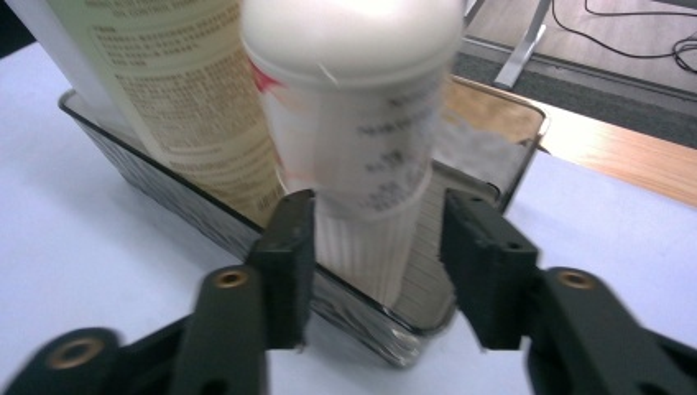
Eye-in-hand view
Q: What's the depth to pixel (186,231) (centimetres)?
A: 25.2 centimeters.
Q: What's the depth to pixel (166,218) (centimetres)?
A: 26.0 centimeters.
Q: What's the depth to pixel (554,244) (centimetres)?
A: 23.7 centimeters.
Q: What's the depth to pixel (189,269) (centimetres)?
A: 23.5 centimeters.
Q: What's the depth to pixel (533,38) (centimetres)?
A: 141.5 centimeters.
